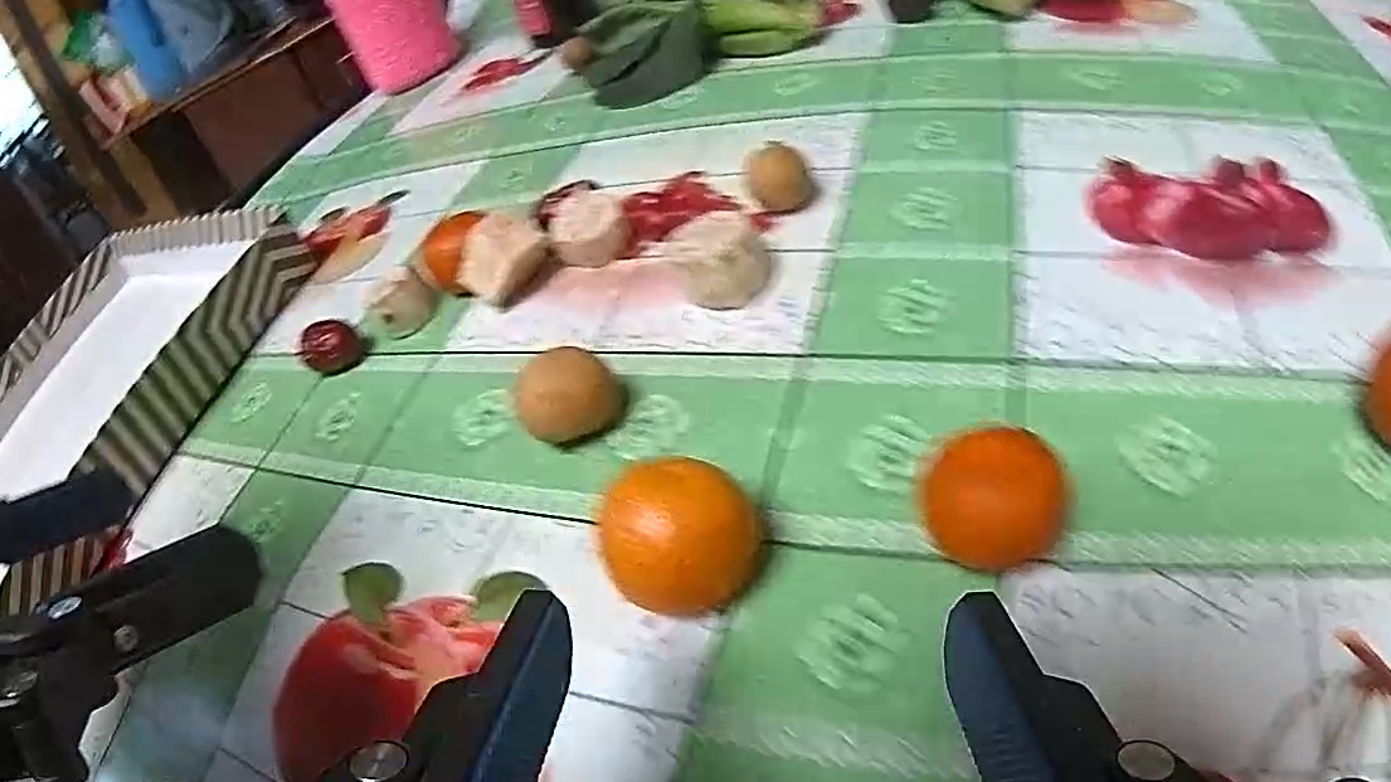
Is the round orange at 676,527 more than 20 mm wide, edge to edge?
Answer: yes
I need to know which is nearer the camera, the red fruit at 1299,224 or the round orange at 676,527.
Answer: the round orange
